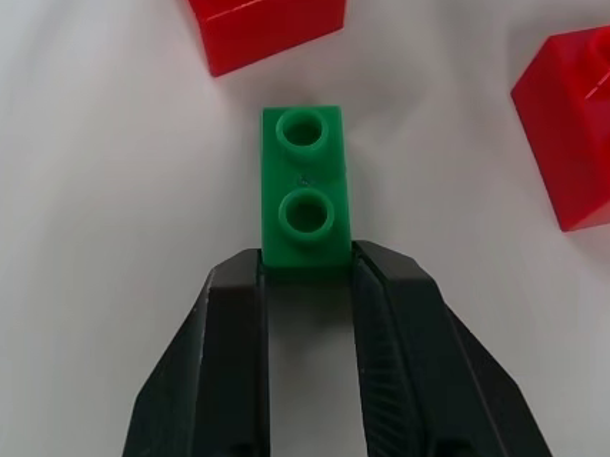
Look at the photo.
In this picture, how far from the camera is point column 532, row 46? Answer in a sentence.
By my estimate, point column 532, row 46 is 12.9 centimeters from the camera.
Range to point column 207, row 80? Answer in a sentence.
From the lens, point column 207, row 80 is about 12.9 centimeters away.
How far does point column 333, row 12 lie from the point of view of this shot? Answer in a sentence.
By my estimate, point column 333, row 12 is 12.2 centimeters from the camera.
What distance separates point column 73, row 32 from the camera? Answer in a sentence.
The z-distance from the camera to point column 73, row 32 is 13.4 centimeters.
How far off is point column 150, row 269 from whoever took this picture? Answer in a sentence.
Seen from the camera, point column 150, row 269 lies at a depth of 11.5 centimeters.
